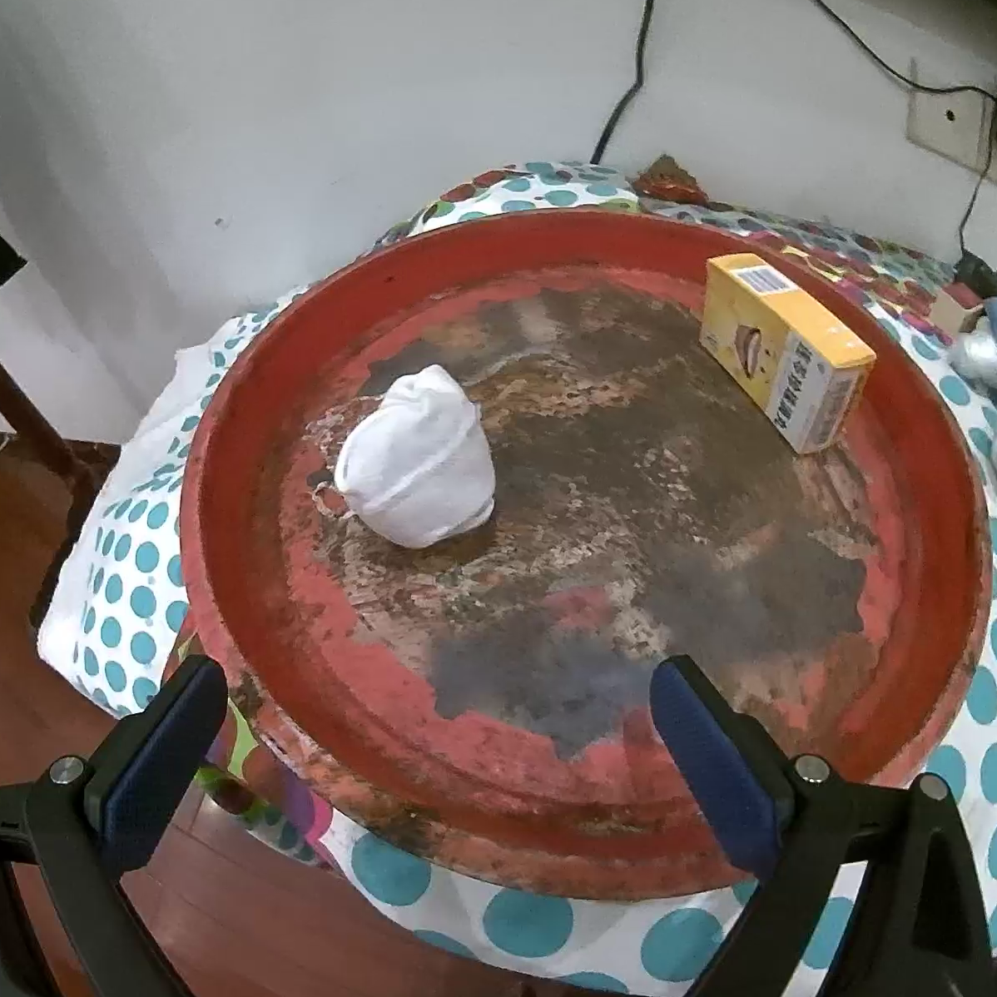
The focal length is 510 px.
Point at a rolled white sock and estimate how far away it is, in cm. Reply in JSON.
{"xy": [420, 468], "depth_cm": 15.4}
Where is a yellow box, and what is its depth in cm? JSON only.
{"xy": [786, 348], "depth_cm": 16.5}
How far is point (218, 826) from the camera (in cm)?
66.8
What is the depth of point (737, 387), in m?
0.210
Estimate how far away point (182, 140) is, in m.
0.423
